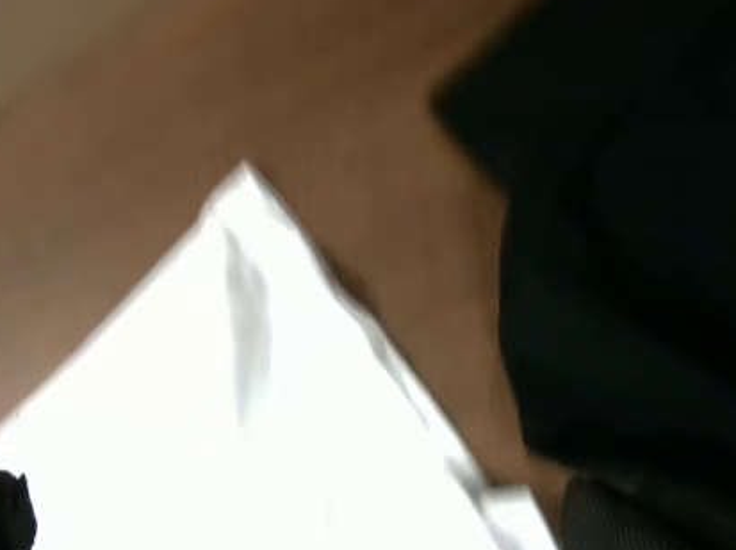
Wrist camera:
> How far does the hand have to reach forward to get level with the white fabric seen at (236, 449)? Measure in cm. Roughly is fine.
Something like 15 cm.
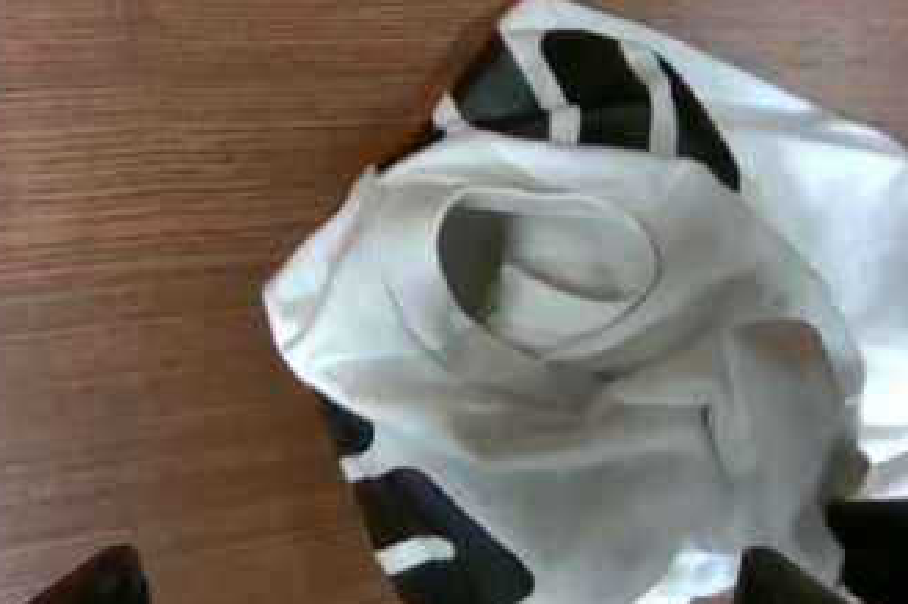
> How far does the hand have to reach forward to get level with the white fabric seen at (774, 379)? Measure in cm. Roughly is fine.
Something like 12 cm.
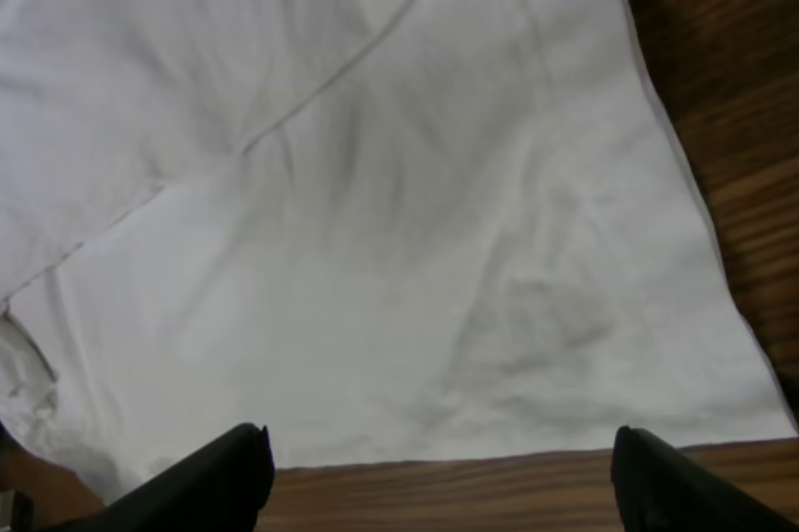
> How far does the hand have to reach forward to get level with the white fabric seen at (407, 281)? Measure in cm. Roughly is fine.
Something like 10 cm.
